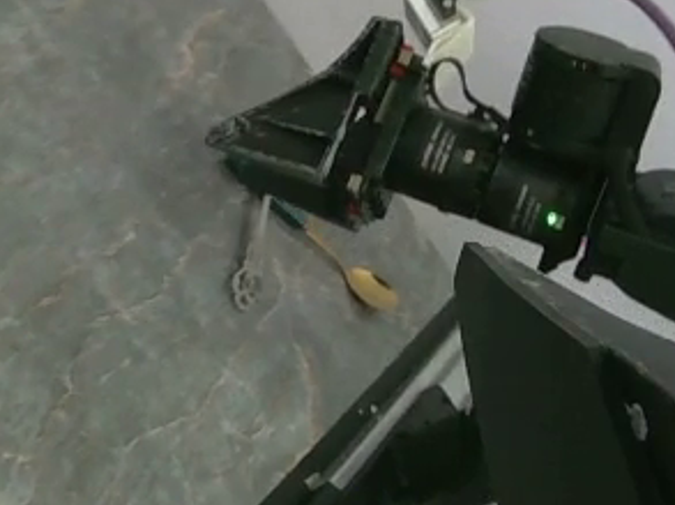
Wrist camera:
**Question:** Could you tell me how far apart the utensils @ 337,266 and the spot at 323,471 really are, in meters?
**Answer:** 0.186 m

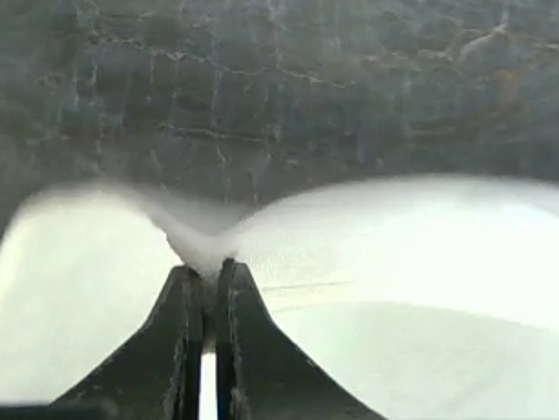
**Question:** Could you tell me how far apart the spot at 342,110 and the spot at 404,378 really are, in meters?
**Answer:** 0.141 m

